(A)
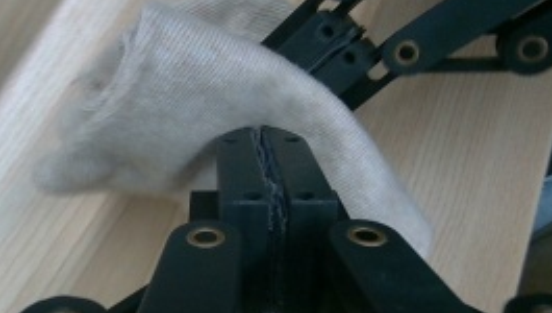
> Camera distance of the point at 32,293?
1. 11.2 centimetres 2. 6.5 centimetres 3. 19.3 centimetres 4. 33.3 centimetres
1
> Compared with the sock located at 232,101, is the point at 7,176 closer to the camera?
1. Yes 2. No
2
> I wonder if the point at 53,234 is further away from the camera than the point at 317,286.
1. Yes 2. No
1
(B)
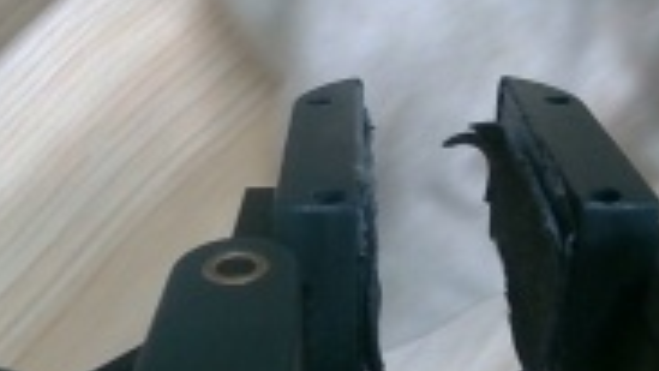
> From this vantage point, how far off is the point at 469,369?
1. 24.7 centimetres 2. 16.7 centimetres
2
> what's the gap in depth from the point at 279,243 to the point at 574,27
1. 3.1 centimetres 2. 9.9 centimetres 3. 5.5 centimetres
2
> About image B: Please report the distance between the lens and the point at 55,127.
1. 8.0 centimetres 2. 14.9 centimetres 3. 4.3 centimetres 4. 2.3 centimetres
2
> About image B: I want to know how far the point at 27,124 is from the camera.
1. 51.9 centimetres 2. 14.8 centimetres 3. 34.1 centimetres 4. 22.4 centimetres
2
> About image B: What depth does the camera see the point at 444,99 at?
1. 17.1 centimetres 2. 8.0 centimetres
1
